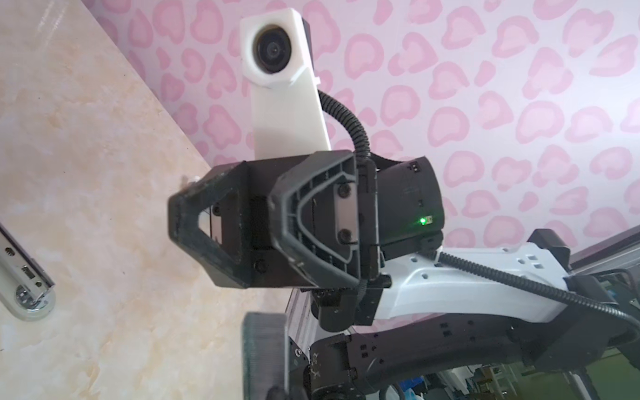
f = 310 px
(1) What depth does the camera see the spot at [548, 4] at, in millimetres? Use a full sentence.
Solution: The spot at [548, 4] is at a depth of 551 millimetres.
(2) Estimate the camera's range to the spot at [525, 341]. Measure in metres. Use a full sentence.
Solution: From where the picture was taken, the spot at [525, 341] is about 0.333 metres away.
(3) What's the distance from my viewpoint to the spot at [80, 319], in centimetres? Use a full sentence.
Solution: The z-distance from the camera to the spot at [80, 319] is 29.8 centimetres.
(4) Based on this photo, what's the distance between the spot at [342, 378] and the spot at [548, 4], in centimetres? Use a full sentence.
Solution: In the real scene, the spot at [342, 378] and the spot at [548, 4] are separated by 61.1 centimetres, point to point.
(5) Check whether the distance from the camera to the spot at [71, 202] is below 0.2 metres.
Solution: no
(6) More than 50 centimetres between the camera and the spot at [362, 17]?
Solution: yes
